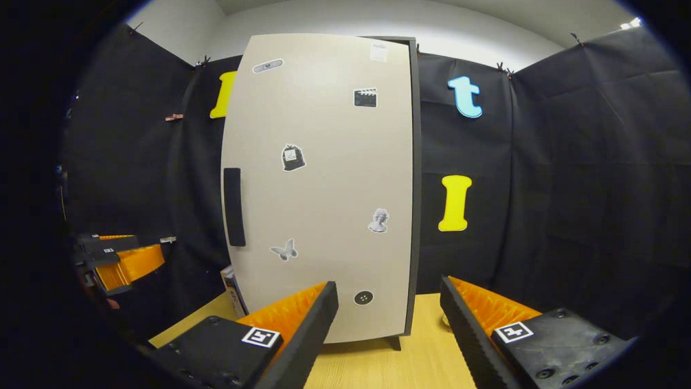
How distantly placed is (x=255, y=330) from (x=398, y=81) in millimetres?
424

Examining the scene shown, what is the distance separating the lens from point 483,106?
2.616ft

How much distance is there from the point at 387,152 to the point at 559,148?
2.527 ft

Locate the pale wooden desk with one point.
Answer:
[367, 376]

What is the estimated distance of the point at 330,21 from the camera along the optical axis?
0.928 metres

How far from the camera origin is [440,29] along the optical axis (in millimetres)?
925

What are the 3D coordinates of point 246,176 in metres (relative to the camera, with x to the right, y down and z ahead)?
(-0.151, -0.028, 0.309)

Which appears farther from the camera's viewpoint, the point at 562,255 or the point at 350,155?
the point at 562,255

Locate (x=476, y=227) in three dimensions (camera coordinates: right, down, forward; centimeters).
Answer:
(58.2, 18.1, 85.6)

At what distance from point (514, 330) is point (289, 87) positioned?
39.7 cm

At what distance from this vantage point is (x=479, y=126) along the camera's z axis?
0.809 m

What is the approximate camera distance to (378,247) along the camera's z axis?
36.0 cm

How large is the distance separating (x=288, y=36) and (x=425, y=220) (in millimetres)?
873

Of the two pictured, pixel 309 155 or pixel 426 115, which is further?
pixel 426 115

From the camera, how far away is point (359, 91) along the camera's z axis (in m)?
0.332

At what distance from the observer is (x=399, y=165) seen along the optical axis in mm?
355

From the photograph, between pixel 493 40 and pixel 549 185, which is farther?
pixel 493 40

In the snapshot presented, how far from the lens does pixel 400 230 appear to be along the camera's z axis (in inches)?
14.34
